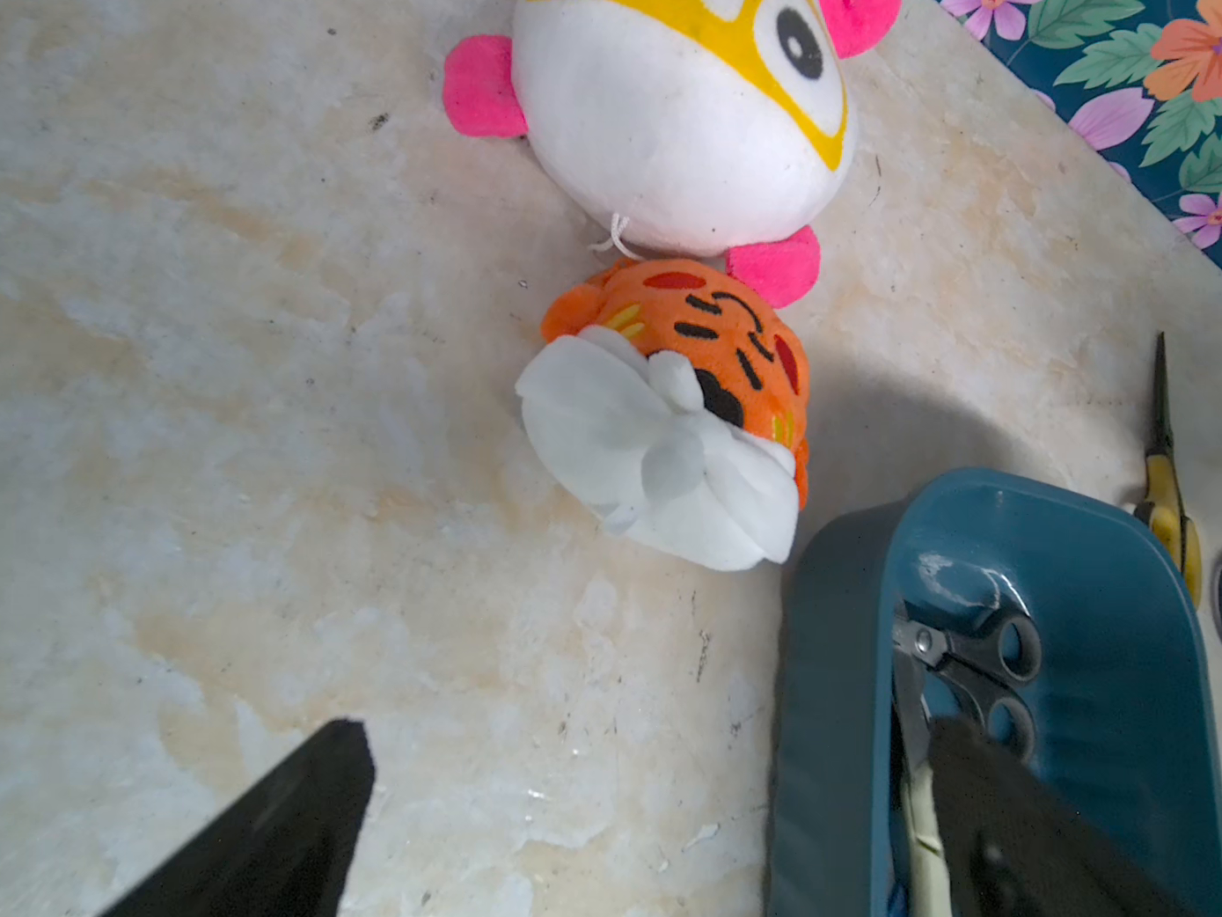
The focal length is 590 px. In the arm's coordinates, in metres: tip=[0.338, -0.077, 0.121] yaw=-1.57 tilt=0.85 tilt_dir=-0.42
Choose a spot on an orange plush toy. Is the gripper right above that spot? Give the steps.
Orange plush toy: pixel (666, 385)
Where the gripper would land: (519, 674)
Offset right in the image ≈ 0.021 m
Offset up in the image ≈ 0.073 m
Image right, in the arm's axes = (cos(yaw), sin(yaw)) = (cos(-1.57), sin(-1.57)) = (0.001, -1.000)
Image up, in the arm's axes = (-sin(yaw), cos(yaw)) = (1.000, 0.001)
Move = offset right × image right + offset up × image up = 0.021 × (0.001, -1.000) + 0.073 × (1.000, 0.001) = (0.073, -0.021) m
Target = tip + move = (0.338, -0.077) + (0.073, -0.021) = (0.411, -0.098) m
Length of the move = √(0.073² + (-0.021)²) = 0.076 m
Lined up (within 0.02 m)? 0.076 ≥ 0.02, so no
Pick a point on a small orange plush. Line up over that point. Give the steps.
Small orange plush: pixel (672, 305)
Where the gripper would land: (519, 674)
Offset right in the image ≈ 0.028 m
Offset up in the image ≈ 0.102 m
Image right, in the arm's axes = (cos(yaw), sin(yaw)) = (cos(-1.57), sin(-1.57)) = (0.001, -1.000)
Image up, in the arm's axes = (-sin(yaw), cos(yaw)) = (1.000, 0.001)
Move = offset right × image right + offset up × image up = 0.028 × (0.001, -1.000) + 0.102 × (1.000, 0.001) = (0.102, -0.028) m
Target = tip + move = (0.338, -0.077) + (0.102, -0.028) = (0.440, -0.105) m
Length of the move = √(0.102² + (-0.028)²) = 0.106 m
Already lined up (within 0.02 m)? 0.106 ≥ 0.02, so no
